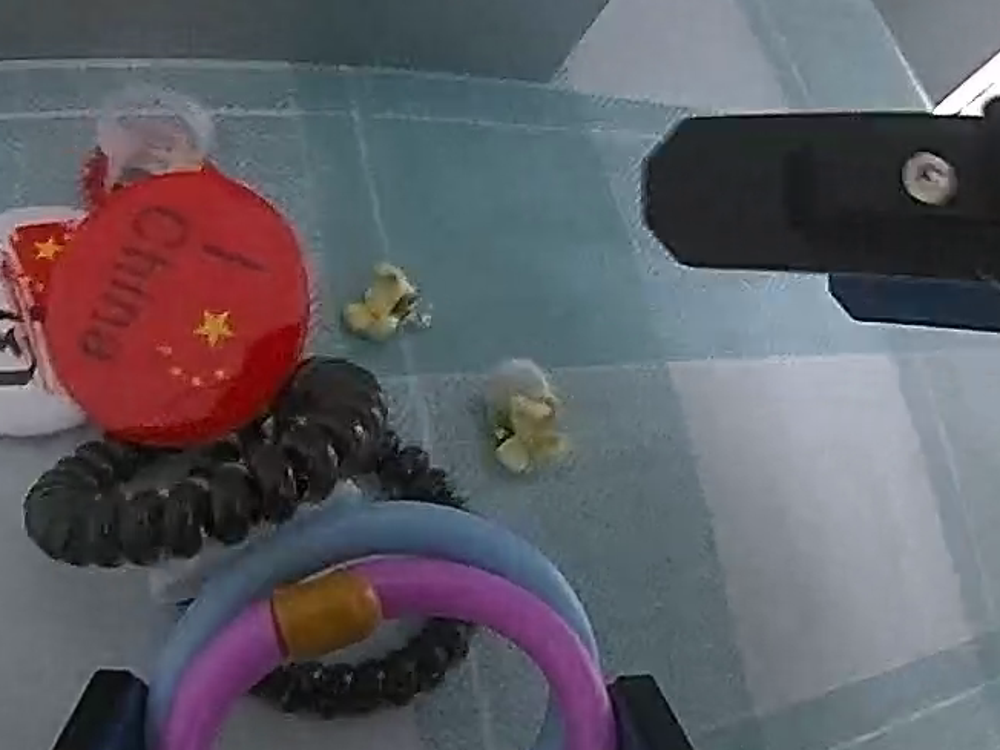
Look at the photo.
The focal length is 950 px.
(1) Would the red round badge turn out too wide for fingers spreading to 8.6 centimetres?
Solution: no
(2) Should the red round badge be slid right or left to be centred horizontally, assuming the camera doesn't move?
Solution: right
